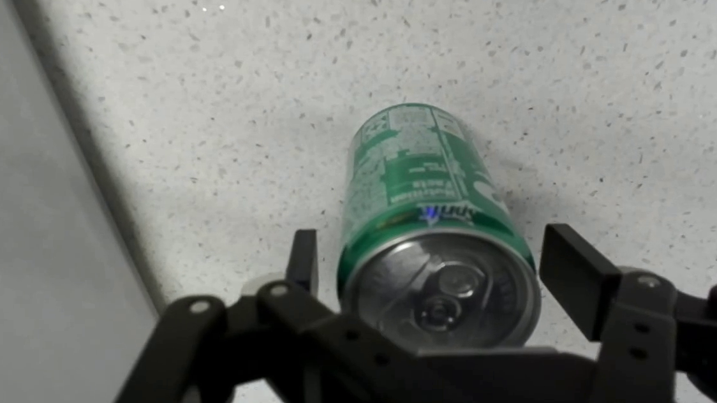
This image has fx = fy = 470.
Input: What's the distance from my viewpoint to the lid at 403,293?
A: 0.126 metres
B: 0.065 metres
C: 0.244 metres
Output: A
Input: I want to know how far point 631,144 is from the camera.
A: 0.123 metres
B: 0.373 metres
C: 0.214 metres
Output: C
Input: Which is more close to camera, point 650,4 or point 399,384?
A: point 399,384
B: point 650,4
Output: A
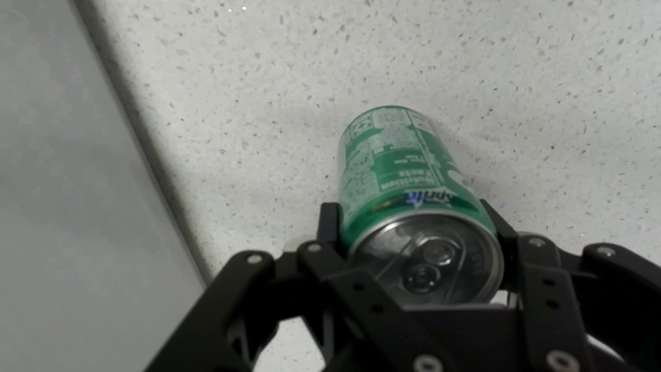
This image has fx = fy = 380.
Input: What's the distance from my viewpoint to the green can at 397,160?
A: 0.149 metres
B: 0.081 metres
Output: A
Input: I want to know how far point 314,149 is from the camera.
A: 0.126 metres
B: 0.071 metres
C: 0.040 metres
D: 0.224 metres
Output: D
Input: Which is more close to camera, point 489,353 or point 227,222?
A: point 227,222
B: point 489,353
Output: B
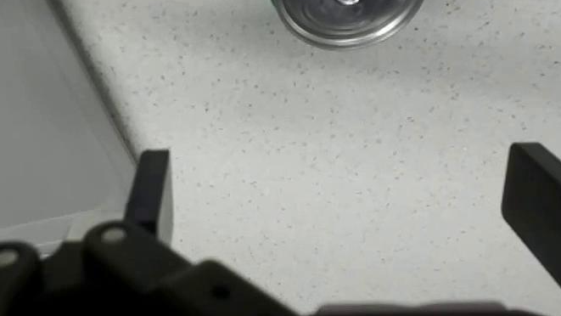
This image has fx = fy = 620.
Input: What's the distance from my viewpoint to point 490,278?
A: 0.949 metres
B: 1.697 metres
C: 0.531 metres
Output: C
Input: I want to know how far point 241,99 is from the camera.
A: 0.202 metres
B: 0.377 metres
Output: B
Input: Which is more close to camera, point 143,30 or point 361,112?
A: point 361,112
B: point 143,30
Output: B
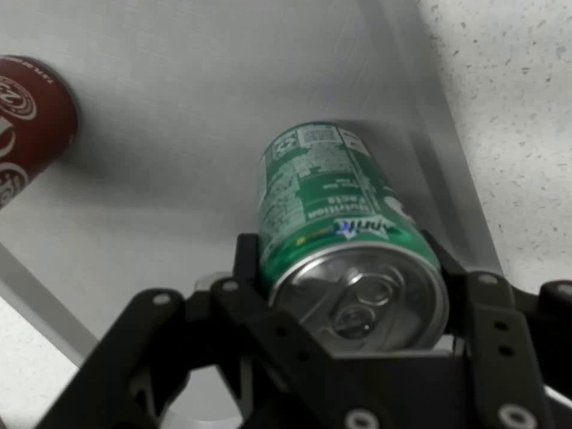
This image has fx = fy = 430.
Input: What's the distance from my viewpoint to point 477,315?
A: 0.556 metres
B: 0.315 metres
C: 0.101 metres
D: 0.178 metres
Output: C
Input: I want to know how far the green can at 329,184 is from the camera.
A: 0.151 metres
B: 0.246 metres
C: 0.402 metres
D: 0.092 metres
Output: A
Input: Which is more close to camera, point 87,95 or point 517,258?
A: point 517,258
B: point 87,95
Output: B
